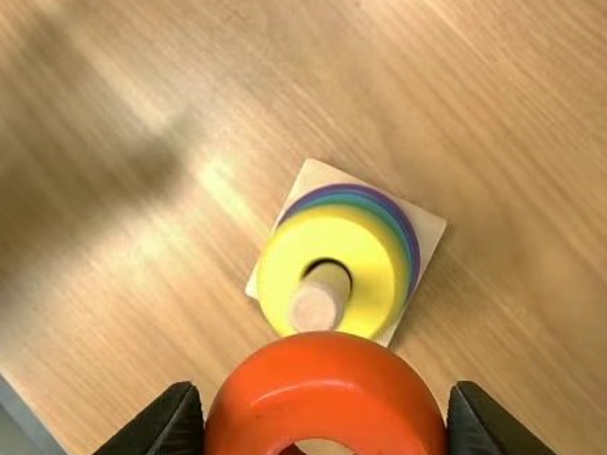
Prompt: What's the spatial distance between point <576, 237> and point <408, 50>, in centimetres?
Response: 14 cm

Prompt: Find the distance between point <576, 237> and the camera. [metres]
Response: 0.29 m

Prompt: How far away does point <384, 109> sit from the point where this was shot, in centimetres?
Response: 31 cm

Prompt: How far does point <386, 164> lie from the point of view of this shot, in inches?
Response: 12 in

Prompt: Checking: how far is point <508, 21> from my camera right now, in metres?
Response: 0.30 m

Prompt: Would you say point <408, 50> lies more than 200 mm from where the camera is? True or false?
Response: true

